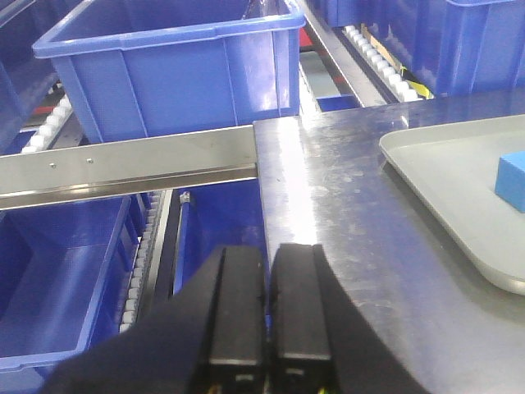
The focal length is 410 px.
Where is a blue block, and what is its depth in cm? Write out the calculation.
Location: (511, 170)
Edge pixels: (510, 153), (510, 203)
Apparent size = 203 - 153 = 50 px
True size ~ 4.1 cm
Depth = focal length * true size / apparent size = 410 * 4.1 / 50 = 33.6 cm
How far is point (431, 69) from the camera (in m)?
0.594
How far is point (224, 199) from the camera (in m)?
1.405
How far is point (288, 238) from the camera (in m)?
0.351
